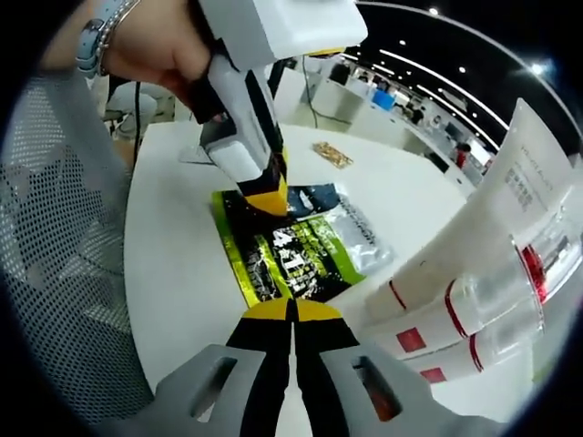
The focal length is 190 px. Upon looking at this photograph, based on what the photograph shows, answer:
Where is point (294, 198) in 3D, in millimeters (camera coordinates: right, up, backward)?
(1, 18, -198)

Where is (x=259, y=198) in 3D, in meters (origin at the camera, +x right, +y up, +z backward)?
(-0.024, 0.012, -0.133)

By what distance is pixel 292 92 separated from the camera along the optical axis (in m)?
1.720

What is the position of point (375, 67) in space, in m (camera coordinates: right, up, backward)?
(2.252, 4.035, -3.739)

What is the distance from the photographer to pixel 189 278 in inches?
4.38

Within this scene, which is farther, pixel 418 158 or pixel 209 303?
pixel 418 158

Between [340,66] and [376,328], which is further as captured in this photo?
[340,66]

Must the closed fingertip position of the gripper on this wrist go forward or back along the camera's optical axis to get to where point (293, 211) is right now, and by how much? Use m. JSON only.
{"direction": "forward", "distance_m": 0.056}

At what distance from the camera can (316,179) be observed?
243 mm

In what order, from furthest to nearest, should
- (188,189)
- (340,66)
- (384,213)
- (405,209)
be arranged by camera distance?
(340,66)
(405,209)
(384,213)
(188,189)

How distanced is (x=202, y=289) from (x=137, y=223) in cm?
8.0

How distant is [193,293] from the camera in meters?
0.105

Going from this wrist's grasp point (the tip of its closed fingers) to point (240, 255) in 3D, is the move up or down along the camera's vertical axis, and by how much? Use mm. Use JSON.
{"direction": "up", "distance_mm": 26}

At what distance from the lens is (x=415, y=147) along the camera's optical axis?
2492 millimetres

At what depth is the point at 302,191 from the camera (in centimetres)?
21.0

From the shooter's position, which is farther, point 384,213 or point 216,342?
point 384,213

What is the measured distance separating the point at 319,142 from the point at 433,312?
1.072 ft

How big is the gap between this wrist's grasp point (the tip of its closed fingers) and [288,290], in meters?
0.015

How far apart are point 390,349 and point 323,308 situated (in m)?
0.058

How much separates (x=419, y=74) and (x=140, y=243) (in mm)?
6035

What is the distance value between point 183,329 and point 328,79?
3.823 metres

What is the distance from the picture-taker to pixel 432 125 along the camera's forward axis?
3.576 m

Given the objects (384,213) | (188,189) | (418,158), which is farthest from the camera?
(418,158)

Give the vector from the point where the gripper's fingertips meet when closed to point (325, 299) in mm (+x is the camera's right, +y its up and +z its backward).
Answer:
(13, -8, -5)

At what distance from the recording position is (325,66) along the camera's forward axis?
3.085 metres

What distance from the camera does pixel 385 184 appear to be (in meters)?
0.318

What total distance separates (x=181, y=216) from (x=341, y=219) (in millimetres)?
155
